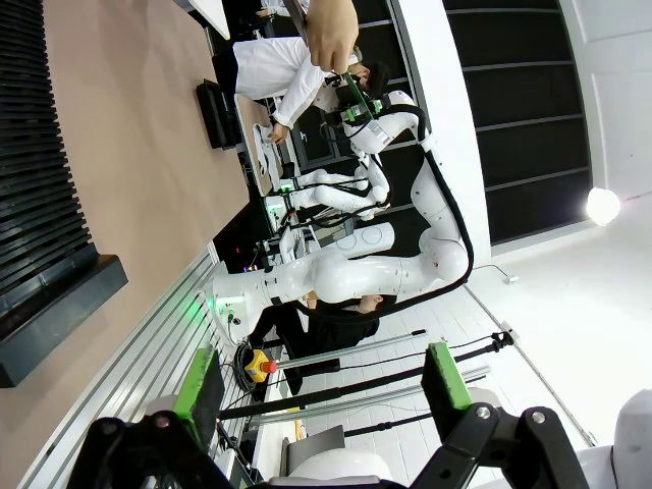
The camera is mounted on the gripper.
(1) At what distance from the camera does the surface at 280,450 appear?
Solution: 1.03 meters
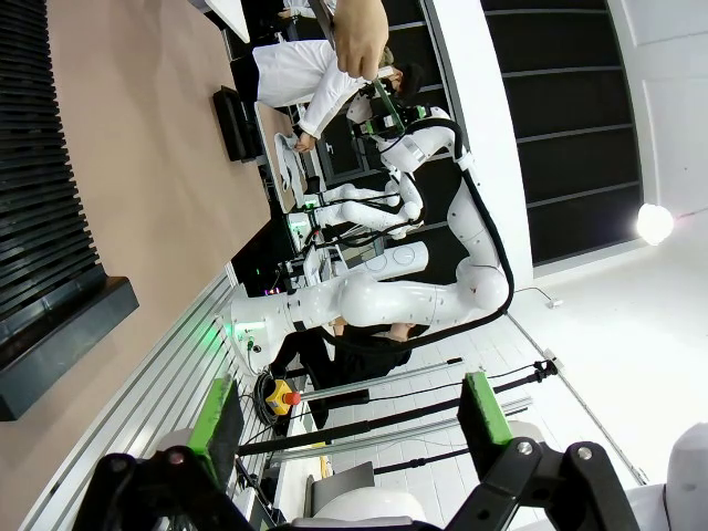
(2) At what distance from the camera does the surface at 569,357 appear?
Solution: 3.57 meters
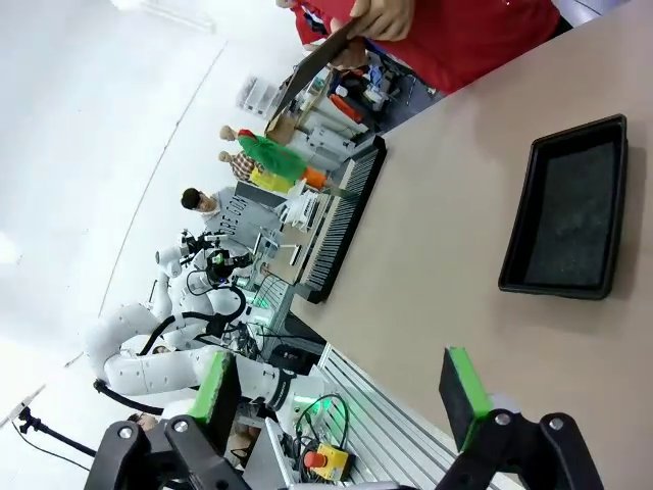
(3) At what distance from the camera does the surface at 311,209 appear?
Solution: 2.26 meters
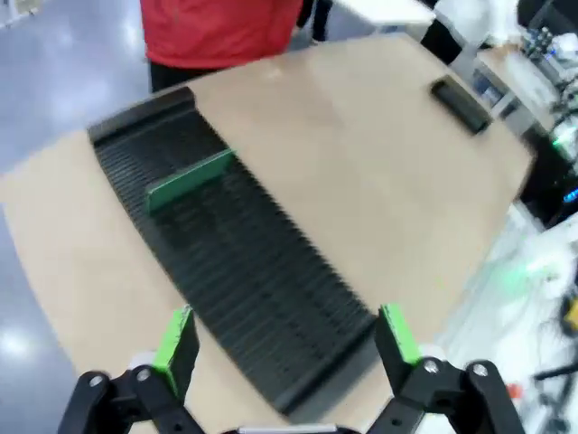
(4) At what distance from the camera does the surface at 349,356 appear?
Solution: 0.36 meters
